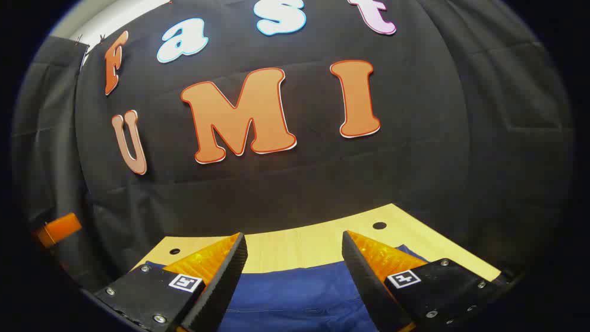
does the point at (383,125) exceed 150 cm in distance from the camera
No.
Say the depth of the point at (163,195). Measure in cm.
The camera is 61.5 cm from the point at (163,195).
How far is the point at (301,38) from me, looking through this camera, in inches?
About 20.1 in.
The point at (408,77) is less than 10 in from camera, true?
No.
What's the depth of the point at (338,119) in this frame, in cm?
59.6 cm or so.
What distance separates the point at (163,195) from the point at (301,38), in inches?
~32.9 in
